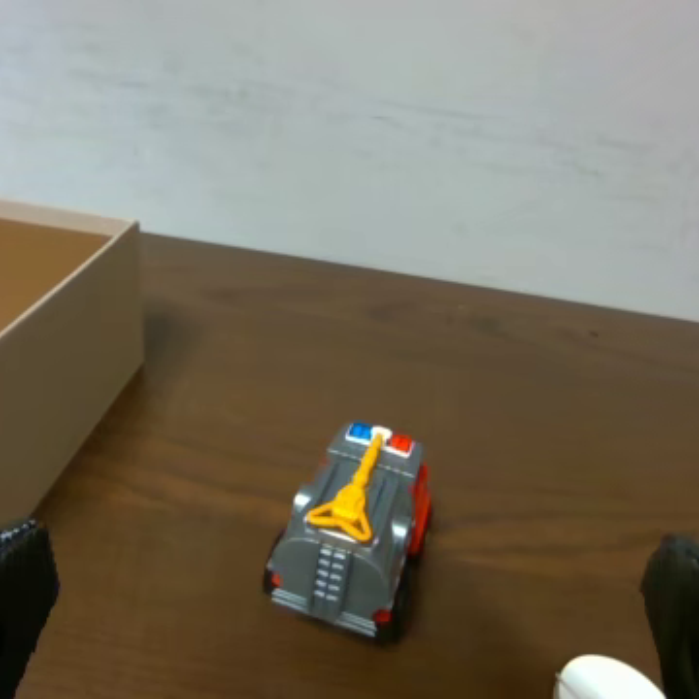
gripper pushed 53 mm where it points... still short of the truck seen at [352, 542]? (Y/N)

Y

